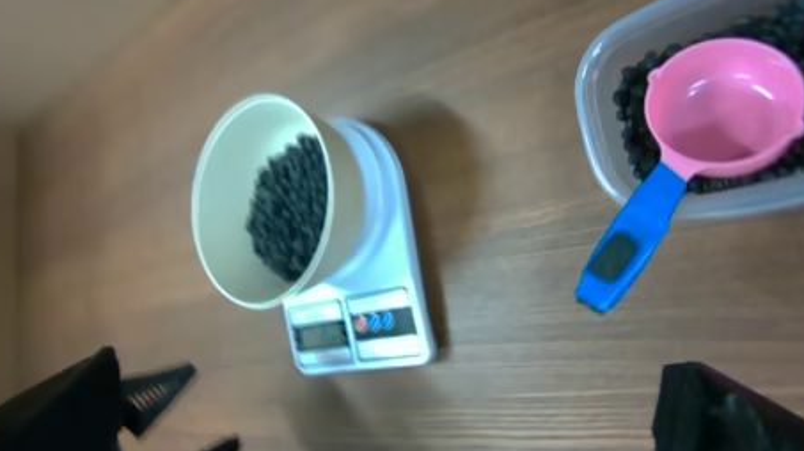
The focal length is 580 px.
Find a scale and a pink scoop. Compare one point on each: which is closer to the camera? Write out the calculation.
Scale: at (357, 320), depth: about 49.1 cm
Pink scoop: at (728, 91), depth: about 32.5 cm
Comparison: 32.5 < 49.1
Answer: pink scoop
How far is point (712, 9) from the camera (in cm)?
30.8
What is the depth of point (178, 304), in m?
0.690
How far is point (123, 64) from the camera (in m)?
0.826
